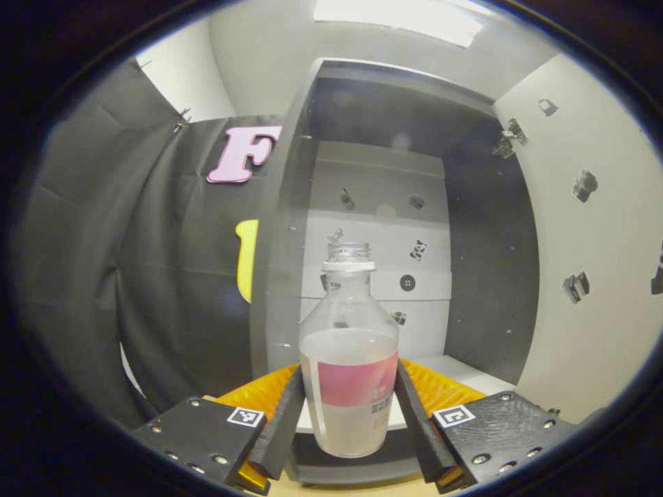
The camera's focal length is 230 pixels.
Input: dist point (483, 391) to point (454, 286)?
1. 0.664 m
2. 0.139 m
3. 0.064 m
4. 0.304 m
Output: 4
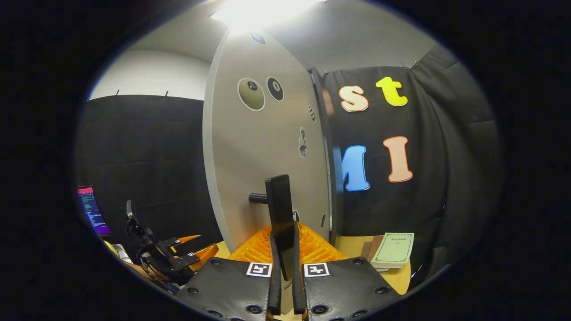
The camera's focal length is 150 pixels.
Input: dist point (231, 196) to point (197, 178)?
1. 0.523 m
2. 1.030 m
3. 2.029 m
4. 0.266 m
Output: 2
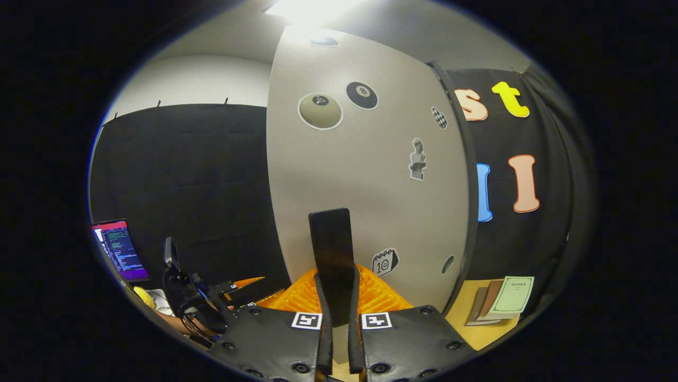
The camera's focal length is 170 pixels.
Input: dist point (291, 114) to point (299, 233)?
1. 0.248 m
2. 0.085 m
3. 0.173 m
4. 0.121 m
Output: 4
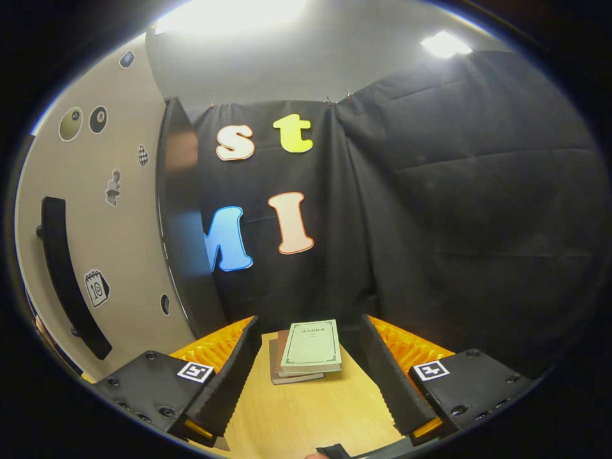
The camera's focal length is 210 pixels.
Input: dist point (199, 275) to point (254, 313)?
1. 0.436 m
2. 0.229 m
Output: 1
